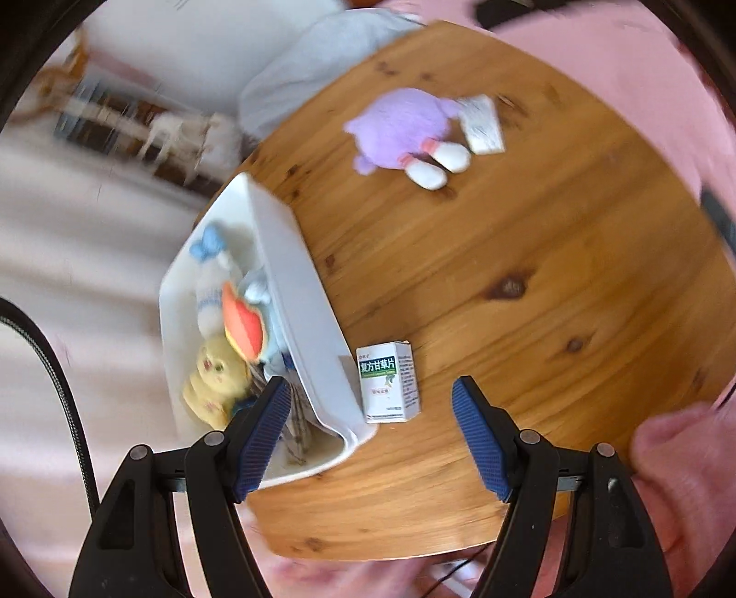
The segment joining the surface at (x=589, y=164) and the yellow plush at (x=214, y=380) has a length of 45.0 centimetres.
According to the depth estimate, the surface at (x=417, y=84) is 30.3 centimetres from the camera.
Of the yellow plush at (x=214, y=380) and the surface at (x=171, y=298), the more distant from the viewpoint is the surface at (x=171, y=298).
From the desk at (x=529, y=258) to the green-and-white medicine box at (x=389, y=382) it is 16.0 centimetres.
